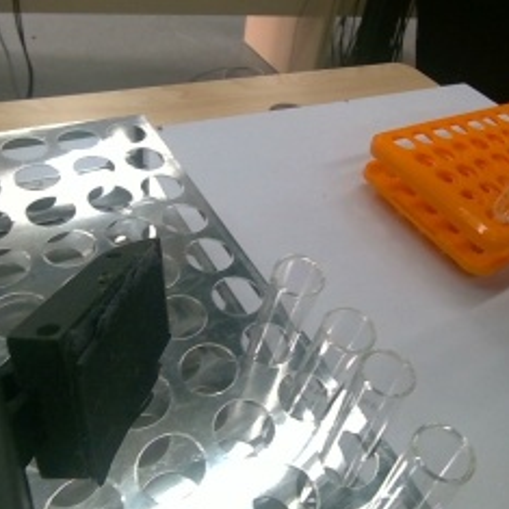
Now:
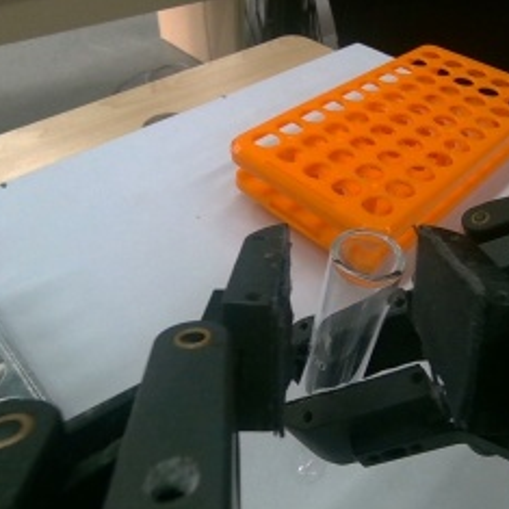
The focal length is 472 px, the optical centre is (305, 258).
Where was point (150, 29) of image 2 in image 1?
[236, 31]
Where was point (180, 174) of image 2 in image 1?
[309, 156]
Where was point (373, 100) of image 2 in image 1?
[492, 132]
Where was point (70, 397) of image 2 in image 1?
hidden
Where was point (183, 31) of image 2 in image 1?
[267, 39]
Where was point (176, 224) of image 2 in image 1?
[305, 196]
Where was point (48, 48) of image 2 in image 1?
[138, 27]
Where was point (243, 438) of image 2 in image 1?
hidden
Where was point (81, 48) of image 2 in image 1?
[168, 33]
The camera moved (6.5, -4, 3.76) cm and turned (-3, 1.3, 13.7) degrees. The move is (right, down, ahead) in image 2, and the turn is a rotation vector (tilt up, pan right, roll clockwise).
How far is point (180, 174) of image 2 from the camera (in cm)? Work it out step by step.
Same point in image 1: (309, 156)
Lens distortion: small
With the camera's turn undone = (309, 156) rotated by (3, -1.3, -13.7) degrees = (271, 133)
Shift in x = 271 − 180 = 91 px
Pixels from centre = 271 − 305 = -34 px
Depth = (focal length × move right − pixels from centre × move ahead) ÷ shift = (472 × 6.5 − (-34) × 3.76) ÷ 91 = (3068 − (-127.84)) ÷ 91 = 3195.84 ÷ 91 = 35.1 cm
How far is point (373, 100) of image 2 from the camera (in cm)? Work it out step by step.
Same point in image 1: (492, 132)
Lens distortion: small
With the camera's turn undone = (492, 132) rotated by (3, -1.3, -13.7) degrees = (445, 66)
Shift in x = 445 − 373 = 72 px
Pixels from centre = 445 − 305 = 140 px
Depth = (focal length × move right − pixels from centre × move ahead) ÷ shift = (472 × 6.5 − 140 × 3.76) ÷ 72 = (3068 − 526.4) ÷ 72 = 2541.6 ÷ 72 = 35.3 cm
